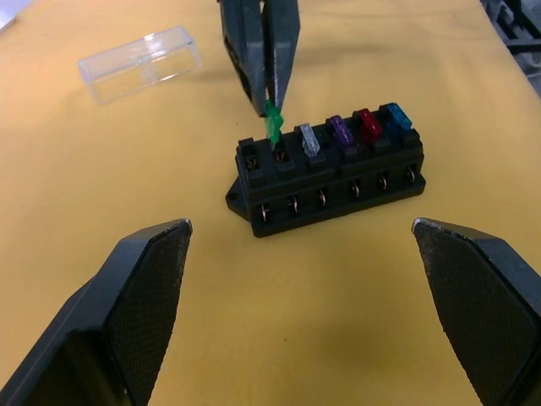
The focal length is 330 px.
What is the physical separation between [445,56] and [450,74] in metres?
0.026

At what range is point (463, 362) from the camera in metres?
0.077

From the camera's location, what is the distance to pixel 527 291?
6.1 cm

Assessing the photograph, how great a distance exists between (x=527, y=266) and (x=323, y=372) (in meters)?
0.084

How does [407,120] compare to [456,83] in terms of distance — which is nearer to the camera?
[407,120]

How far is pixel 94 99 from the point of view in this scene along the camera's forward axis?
0.274 metres

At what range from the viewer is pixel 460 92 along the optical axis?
8.86 inches

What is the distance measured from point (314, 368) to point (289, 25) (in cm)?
14.7

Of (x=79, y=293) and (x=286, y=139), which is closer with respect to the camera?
(x=79, y=293)

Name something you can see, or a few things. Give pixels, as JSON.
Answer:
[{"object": "clear cover", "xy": [142, 63]}]

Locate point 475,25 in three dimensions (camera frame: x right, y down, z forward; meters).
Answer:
(0.174, -0.151, 0.278)

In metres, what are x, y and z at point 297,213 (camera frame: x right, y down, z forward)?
(0.014, 0.005, 0.170)

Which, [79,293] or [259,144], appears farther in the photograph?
[259,144]

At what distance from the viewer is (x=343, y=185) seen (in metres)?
0.167

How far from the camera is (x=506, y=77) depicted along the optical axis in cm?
23.1

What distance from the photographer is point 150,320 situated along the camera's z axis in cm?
7.2

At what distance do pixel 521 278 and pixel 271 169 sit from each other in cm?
11.6

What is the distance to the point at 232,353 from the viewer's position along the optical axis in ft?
0.445
